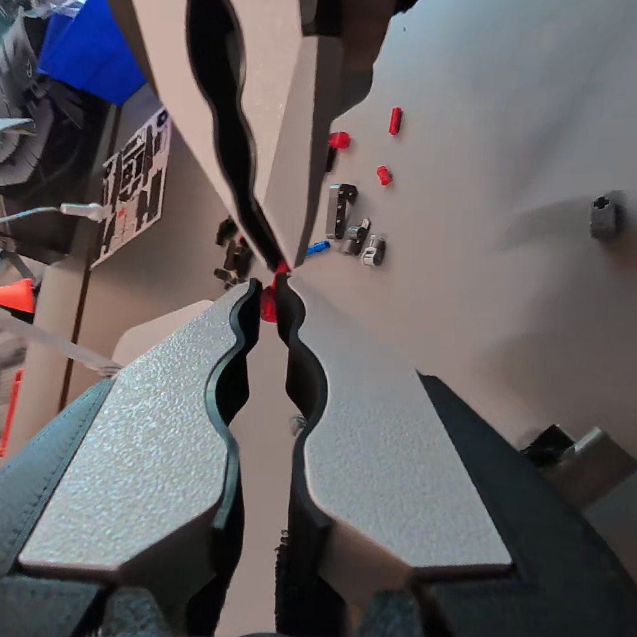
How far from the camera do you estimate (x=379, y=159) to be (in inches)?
11.57

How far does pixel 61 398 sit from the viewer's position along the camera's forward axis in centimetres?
51.8

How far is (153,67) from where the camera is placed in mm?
152

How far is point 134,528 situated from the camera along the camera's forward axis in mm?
64

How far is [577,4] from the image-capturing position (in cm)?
23.8

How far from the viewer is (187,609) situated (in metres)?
0.264

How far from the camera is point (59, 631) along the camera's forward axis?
0.052 meters

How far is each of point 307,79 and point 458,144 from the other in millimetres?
151

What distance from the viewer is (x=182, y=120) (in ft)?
0.503

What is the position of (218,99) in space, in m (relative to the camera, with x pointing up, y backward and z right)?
(0.064, -0.146, -0.031)

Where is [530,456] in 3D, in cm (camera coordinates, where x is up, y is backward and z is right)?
(-4.5, -16.8, 6.6)

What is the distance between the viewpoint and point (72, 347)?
352 millimetres

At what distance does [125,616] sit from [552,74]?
0.854 ft

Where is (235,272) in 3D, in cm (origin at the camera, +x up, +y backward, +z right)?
(3.2, -35.1, -6.4)
